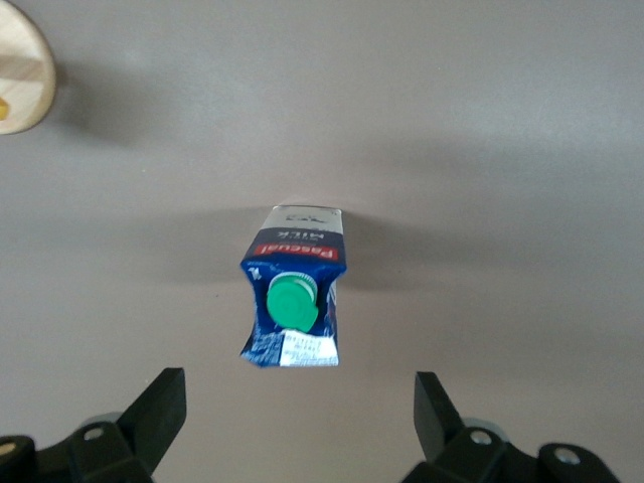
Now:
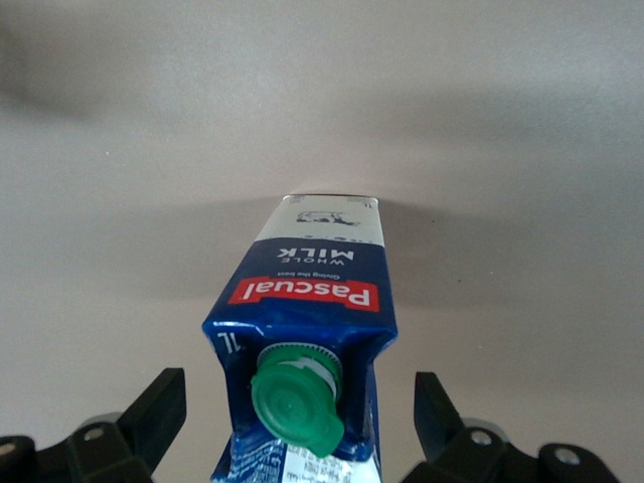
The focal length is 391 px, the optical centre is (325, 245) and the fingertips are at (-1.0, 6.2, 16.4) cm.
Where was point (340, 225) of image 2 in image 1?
[315, 222]
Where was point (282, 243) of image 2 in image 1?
[279, 229]
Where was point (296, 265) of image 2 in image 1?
[289, 239]
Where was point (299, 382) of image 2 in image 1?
[294, 290]
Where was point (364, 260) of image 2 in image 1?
[330, 238]
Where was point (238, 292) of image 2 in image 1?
[258, 249]
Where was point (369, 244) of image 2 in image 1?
[333, 232]
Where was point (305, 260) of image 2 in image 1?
[294, 237]
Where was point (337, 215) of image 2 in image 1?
[313, 217]
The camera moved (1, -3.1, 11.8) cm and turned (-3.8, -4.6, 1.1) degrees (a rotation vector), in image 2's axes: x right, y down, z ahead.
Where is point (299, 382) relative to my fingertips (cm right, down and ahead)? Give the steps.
Match in image 1: (294, 290)
Lens distortion: small
With the camera's turn undone = (294, 290) rotated by (3.8, 4.6, -1.1) degrees = (326, 264)
Disparity in y = 264 - 382 = -118 px
Pixels from centre = 264 - 245 = 19 px
Depth = (focal length · move down - pixels from centre · move ahead) / disparity = (391 · (-3.1) - 19 · 11.8) / (-118) = (-1212.1 - 224.2) / (-118) = -1436.3 / (-118) = 12.2 cm
Right of the camera = (x - centre x) · depth / focal length = (299 - 325) · 12.2 / 391 = -0.8 cm
Down from the camera = (y - centre y) · depth / focal length = (382 - 245) · 12.2 / 391 = 4.3 cm
Offset = (right, down, depth) - fingertips = (-0.8, 4.3, 12.2) - (-1.0, 6.2, 16.4) = (0.2, -1.9, -4.2) cm
Between the fingers? no
